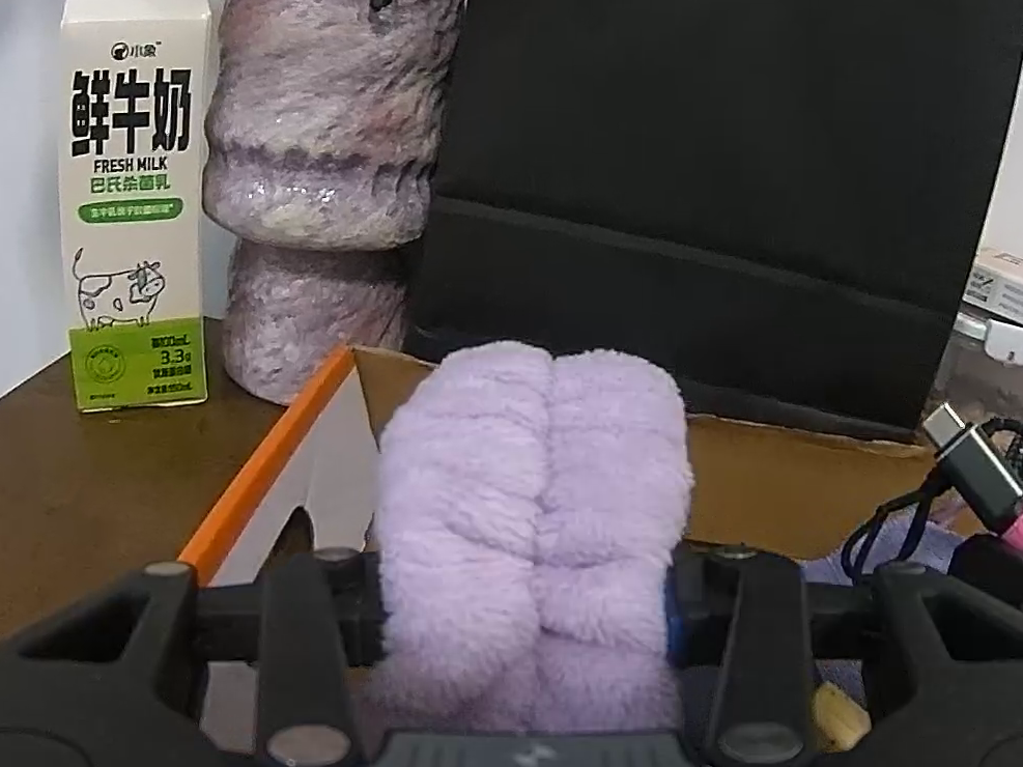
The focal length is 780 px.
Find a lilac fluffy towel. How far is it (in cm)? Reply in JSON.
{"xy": [533, 479], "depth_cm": 11.8}
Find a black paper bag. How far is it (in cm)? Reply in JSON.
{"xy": [735, 77], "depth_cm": 32.0}
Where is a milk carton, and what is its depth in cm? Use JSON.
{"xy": [136, 6], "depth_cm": 30.3}
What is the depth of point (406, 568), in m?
0.105
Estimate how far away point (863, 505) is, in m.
0.330
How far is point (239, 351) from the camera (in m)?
0.402
